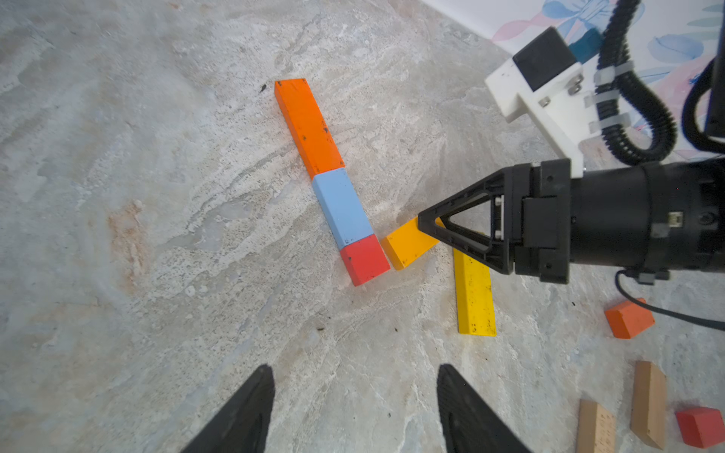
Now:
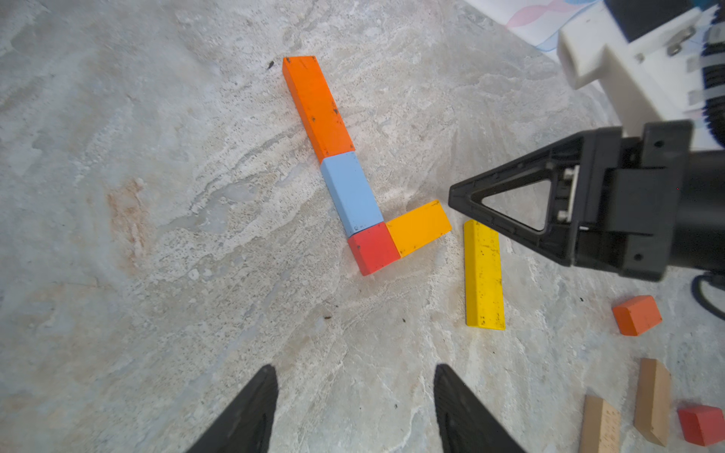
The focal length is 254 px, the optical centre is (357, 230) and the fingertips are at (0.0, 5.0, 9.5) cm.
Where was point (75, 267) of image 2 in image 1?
[77, 287]
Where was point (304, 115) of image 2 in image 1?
[296, 135]
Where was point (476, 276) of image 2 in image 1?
[466, 284]
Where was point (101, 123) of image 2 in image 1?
[102, 150]
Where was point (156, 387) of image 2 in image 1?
[154, 401]
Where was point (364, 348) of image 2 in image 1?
[357, 358]
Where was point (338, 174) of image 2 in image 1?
[328, 189]
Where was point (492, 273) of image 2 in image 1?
[482, 280]
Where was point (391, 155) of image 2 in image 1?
[380, 169]
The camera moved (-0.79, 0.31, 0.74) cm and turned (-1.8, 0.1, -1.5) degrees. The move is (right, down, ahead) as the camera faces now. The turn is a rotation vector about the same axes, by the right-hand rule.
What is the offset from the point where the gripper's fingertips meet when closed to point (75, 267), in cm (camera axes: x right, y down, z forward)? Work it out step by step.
Match in image 1: (77, 287)
Lens distortion: small
With the camera's turn undone = (77, 287) rotated by (1.8, -0.1, 1.5) degrees = (76, 271)
Parallax in y = 271 - 267 = 4 px, too small to triangulate
Estimated depth: about 14.1 cm
Right of the camera: about -15.7 cm
Down from the camera: about 1.9 cm
From the fingertips = (right, down, depth) - fingertips = (-15.7, 1.9, 14.1) - (0.0, 5.0, 9.5) = (-15.7, -3.1, 4.6) cm
Would the fingertips close on that exact spot? no
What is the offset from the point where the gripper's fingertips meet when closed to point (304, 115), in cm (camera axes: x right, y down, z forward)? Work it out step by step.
Match in image 1: (296, 135)
Lens distortion: small
With the camera's turn undone = (296, 135) rotated by (1.8, -0.1, 1.5) degrees = (297, 124)
Parallax in y = 124 - 115 = 9 px, too small to triangulate
Estimated depth: about 20.4 cm
Right of the camera: about -4.2 cm
Down from the camera: about -8.6 cm
From the fingertips = (right, down, depth) - fingertips = (-4.2, -8.6, 20.4) - (0.0, 5.0, 9.5) = (-4.2, -13.6, 10.9) cm
Would the fingertips close on that exact spot? no
